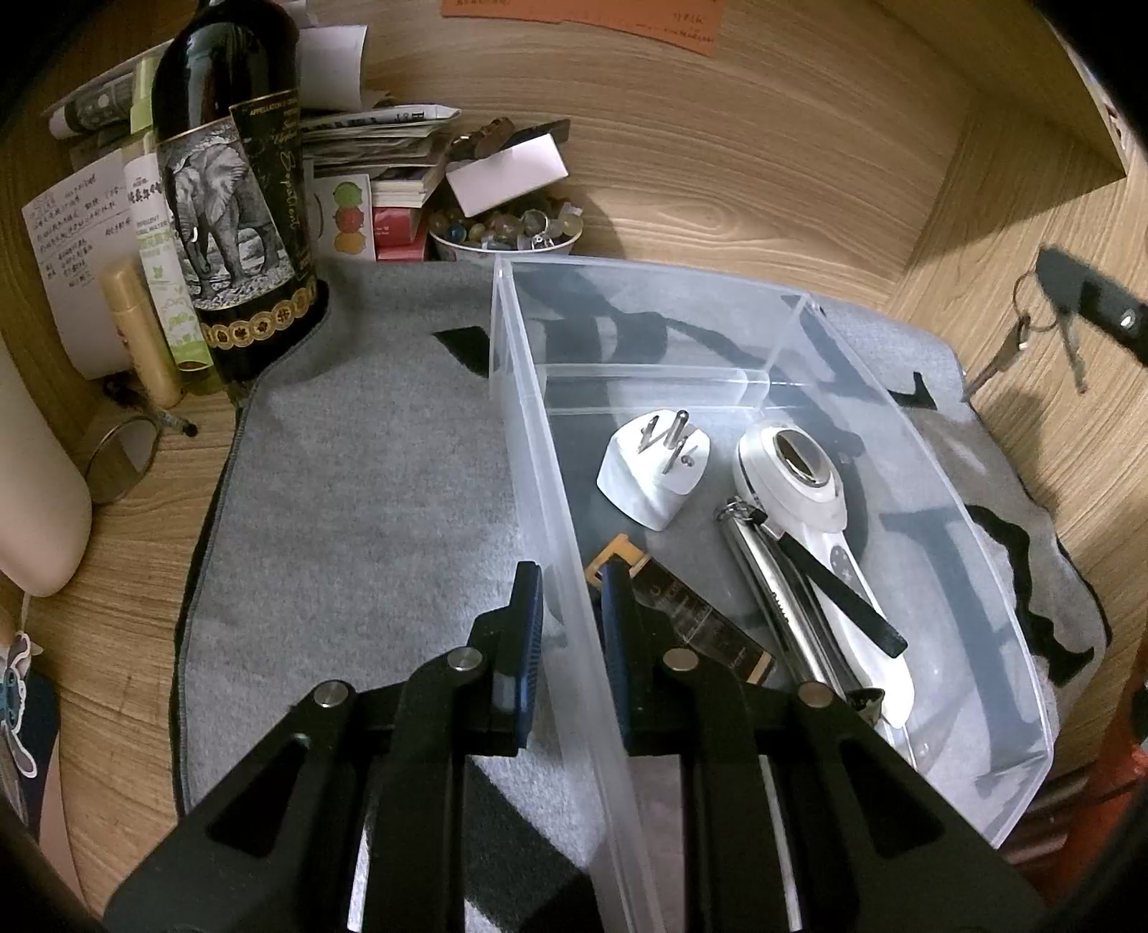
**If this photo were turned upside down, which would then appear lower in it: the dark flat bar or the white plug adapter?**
The white plug adapter.

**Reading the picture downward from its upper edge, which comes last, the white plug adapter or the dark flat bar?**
The dark flat bar.

